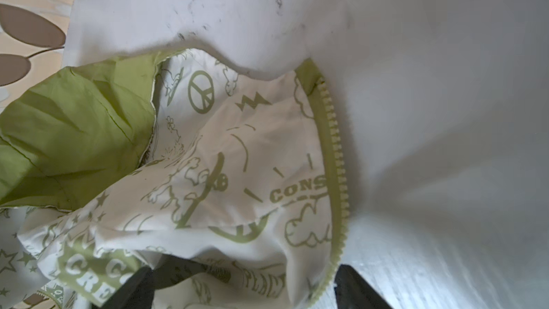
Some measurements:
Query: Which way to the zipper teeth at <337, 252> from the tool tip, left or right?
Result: right
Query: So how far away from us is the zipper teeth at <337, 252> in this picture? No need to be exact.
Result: 0.10 meters
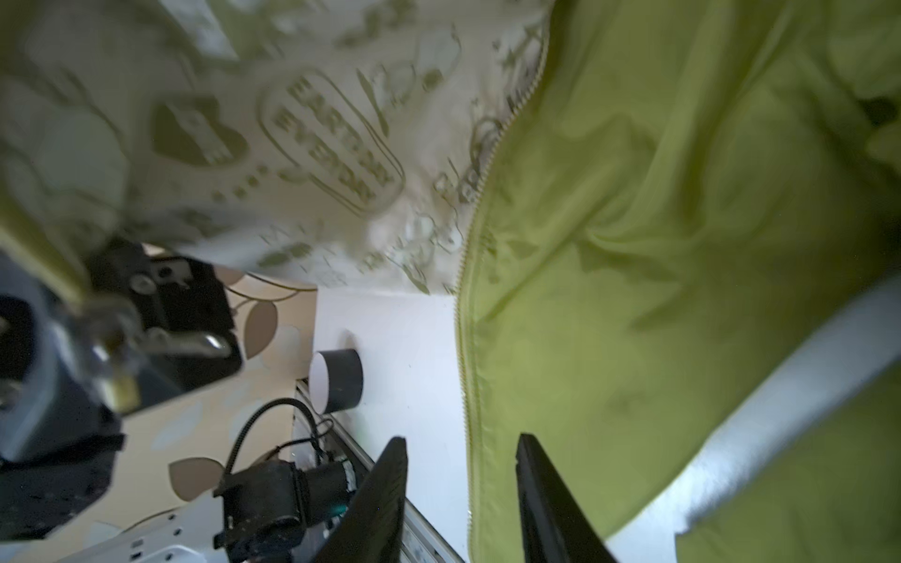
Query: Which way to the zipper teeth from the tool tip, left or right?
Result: right
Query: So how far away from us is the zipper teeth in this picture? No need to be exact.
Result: 0.18 meters
